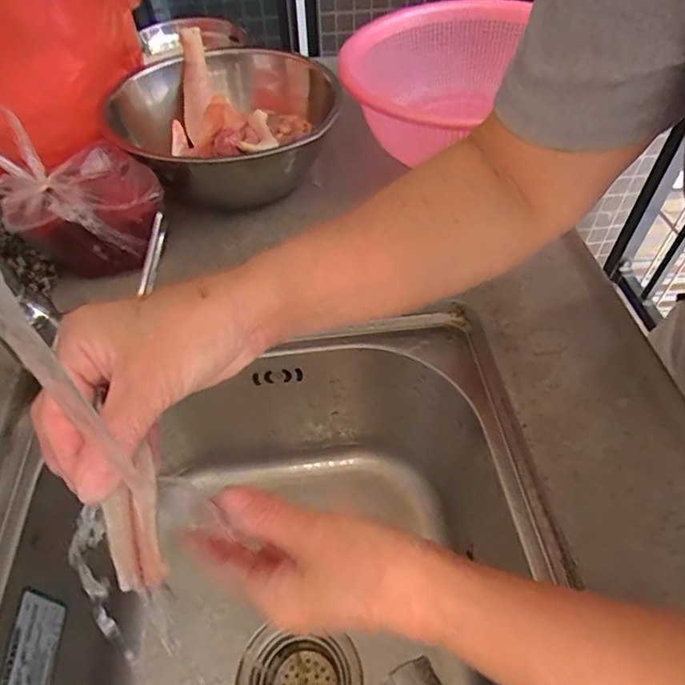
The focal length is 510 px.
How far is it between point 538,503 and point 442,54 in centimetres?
56.2

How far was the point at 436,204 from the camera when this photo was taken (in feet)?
0.978

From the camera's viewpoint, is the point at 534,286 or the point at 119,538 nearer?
the point at 119,538

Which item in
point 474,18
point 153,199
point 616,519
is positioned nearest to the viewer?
point 616,519

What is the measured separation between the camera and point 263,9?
1551 millimetres

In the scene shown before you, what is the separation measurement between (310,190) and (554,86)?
0.290 meters

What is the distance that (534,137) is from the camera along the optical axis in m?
0.290

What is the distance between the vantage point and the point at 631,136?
0.276 metres

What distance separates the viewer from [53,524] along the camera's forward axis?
0.380 metres

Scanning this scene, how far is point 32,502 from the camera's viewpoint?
0.363 meters

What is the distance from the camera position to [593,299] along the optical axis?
16.76 inches

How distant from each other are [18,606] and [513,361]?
385 millimetres

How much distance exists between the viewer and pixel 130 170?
0.431 metres

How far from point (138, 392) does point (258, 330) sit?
0.206 ft

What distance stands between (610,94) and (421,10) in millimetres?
444

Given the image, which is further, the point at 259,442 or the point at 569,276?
the point at 259,442

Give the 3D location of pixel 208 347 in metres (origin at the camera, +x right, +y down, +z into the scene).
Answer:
(-0.061, 0.002, 0.230)

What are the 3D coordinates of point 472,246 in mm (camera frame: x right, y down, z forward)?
(80, -59, 310)

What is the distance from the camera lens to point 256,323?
0.814 feet

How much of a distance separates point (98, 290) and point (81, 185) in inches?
3.62

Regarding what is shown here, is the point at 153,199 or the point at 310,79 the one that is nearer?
the point at 153,199

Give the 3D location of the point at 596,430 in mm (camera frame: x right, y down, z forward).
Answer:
(176, 61, 351)

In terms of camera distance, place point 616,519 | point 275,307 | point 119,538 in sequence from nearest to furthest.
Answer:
point 119,538, point 275,307, point 616,519
